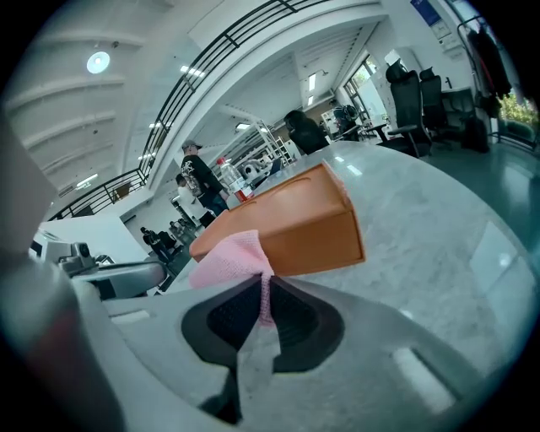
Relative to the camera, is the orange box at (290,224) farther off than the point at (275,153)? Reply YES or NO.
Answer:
NO
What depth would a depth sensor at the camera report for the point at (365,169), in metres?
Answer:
0.243 m
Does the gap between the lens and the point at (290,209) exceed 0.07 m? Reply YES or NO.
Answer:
YES
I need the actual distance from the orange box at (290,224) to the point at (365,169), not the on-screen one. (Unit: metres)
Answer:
0.270 m
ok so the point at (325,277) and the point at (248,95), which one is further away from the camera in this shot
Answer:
the point at (248,95)
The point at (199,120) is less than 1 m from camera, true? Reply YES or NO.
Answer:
NO
